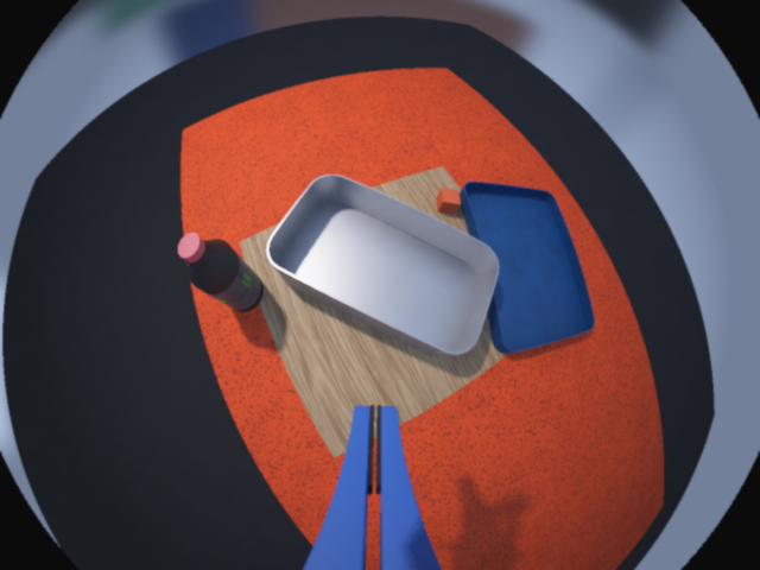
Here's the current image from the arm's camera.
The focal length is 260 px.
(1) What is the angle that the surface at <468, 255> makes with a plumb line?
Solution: About 1 degree
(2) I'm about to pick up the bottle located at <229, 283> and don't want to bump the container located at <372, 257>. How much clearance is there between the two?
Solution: About 33 mm
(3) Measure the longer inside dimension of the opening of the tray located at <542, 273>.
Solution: About 332 mm
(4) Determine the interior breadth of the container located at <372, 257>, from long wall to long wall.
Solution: About 176 mm
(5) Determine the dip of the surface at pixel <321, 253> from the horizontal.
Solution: About 0 degrees
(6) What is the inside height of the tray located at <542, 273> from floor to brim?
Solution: About 30 mm
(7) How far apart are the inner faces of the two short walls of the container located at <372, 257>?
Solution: About 318 mm
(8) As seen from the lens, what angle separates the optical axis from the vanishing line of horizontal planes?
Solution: About 71 degrees
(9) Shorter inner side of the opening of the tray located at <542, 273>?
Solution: About 257 mm
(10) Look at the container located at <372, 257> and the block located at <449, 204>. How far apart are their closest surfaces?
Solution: About 72 mm
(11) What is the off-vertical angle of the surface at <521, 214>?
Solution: About 90 degrees
